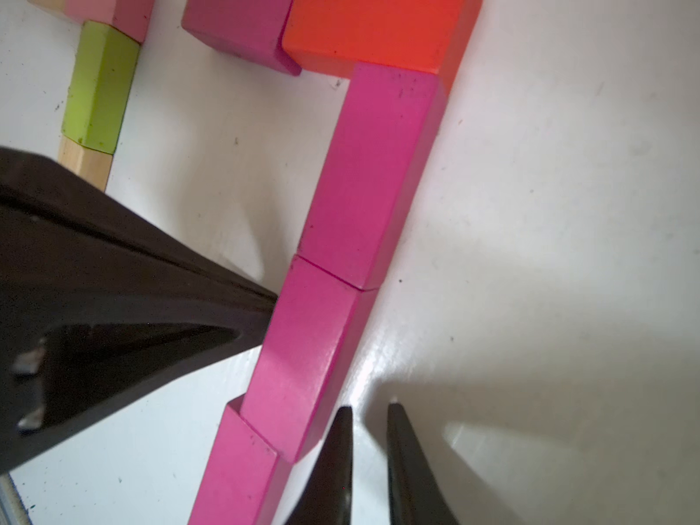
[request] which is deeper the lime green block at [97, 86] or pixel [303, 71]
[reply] The lime green block at [97, 86]
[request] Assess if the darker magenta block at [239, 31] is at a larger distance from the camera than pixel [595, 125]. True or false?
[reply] True
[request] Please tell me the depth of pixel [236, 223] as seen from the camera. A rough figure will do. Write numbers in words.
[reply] Thirteen centimetres
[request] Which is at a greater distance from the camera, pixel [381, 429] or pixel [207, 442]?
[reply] Pixel [207, 442]
